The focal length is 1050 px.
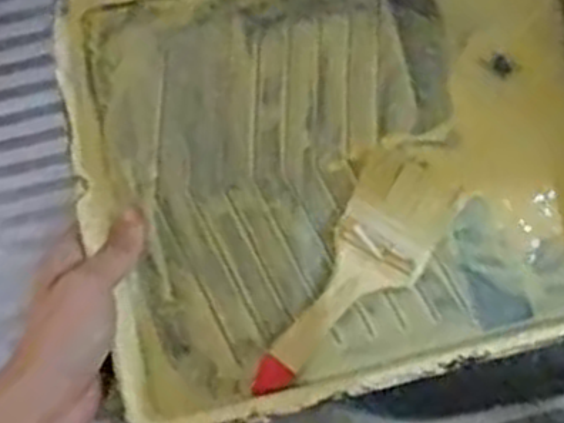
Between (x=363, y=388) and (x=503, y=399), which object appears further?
(x=503, y=399)

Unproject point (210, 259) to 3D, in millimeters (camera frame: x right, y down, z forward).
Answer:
(-43, 29, 632)

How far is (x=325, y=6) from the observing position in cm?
67.7

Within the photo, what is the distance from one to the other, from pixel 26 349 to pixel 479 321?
0.26 meters

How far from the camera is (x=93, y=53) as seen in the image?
2.134 feet

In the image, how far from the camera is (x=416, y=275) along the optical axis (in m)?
0.62

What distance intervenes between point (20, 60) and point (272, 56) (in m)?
0.17

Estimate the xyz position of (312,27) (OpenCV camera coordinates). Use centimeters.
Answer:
(2.0, -11.9, 67.3)

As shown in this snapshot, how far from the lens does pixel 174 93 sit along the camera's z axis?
2.148ft

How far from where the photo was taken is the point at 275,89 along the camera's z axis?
661 millimetres

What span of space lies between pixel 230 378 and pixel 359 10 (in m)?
0.25

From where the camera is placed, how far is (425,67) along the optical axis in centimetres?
67.4

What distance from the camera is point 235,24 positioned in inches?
26.26

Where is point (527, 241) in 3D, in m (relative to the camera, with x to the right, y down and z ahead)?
(0.155, 0.019, 0.657)

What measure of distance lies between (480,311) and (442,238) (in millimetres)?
50

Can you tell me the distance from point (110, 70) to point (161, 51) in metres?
0.03

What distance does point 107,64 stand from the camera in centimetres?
65.3

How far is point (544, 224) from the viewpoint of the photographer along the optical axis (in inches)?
25.99

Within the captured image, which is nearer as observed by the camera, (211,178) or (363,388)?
(363,388)

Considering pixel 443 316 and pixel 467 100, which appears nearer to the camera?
pixel 443 316

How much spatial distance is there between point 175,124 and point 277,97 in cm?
6.5
